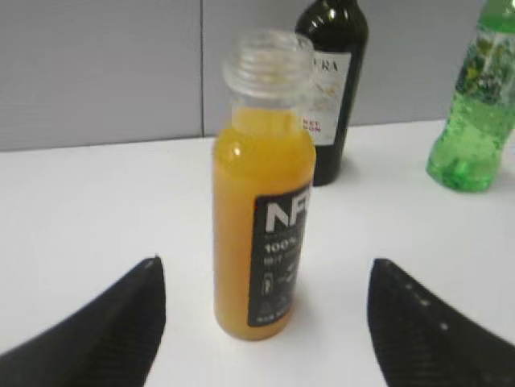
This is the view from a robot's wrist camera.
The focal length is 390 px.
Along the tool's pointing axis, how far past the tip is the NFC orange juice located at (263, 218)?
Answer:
81mm.
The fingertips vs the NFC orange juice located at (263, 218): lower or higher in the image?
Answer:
Lower.
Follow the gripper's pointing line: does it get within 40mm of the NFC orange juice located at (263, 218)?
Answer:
Yes.
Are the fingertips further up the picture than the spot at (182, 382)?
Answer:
Yes.
